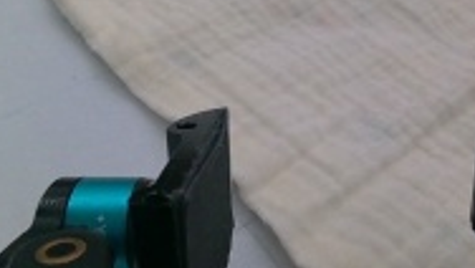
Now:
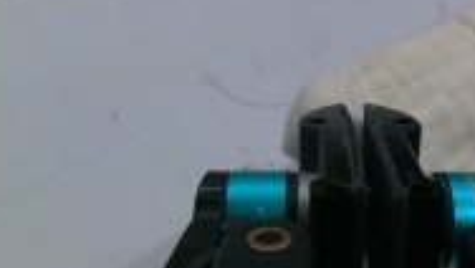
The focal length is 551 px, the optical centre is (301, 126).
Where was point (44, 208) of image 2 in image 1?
[56, 119]
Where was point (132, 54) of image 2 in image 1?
out of view
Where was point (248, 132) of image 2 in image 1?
[263, 52]
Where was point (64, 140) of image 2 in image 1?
[76, 57]
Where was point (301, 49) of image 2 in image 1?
out of view
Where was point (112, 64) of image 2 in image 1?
out of view
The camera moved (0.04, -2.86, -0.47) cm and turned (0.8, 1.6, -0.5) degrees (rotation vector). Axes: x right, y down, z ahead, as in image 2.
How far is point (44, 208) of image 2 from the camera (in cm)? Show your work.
Same point in image 1: (56, 119)
Lens distortion: small
Without the rotation = (56, 119) rotated by (-0.8, -1.6, 0.5) degrees = (37, 124)
Disparity in y = 124 - 208 = -84 px
Pixels from centre = 124 - 126 = -2 px
Depth = (focal length * move down - pixels from centre * move ahead) / disparity = (551 * (-2.86) - (-2) * (-0.47)) / (-84) = (-1575.86 - 0.94) / (-84) = -1576.8 / (-84) = 18.8 cm
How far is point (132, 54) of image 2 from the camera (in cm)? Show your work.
Same point in image 1: out of view, so can't triangulate
Depth by eye: about 24.0 cm
